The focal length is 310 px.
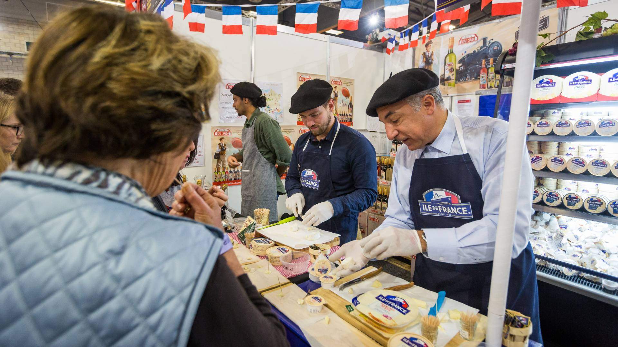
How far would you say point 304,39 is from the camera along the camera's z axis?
4.79 m

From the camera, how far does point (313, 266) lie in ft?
5.32

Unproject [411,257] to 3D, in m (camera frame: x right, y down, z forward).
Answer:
(1.34, 1.10, 4.07)

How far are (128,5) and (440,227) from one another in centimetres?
383

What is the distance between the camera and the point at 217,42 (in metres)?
4.04

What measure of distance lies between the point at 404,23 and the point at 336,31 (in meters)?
5.65

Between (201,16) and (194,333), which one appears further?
(201,16)

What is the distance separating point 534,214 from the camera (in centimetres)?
314

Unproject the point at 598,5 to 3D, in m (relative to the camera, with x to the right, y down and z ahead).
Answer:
(2.93, -1.70, 3.16)

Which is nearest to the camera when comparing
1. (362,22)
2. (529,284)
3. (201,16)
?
(529,284)

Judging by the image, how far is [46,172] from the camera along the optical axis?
0.59 meters

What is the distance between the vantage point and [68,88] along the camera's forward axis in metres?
0.57

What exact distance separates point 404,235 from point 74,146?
136 centimetres

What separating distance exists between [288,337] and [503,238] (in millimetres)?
957

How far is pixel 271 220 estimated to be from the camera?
3807 millimetres

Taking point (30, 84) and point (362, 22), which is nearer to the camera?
point (30, 84)

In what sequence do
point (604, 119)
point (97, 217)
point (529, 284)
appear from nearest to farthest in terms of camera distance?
point (97, 217) < point (529, 284) < point (604, 119)

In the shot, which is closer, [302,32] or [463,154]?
[463,154]

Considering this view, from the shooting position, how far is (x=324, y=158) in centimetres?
270

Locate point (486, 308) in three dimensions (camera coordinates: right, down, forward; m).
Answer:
(0.99, 0.75, 1.73)

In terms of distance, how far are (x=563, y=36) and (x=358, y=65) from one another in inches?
113

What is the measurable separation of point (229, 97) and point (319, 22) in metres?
4.21

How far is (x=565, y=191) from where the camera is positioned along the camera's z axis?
281cm
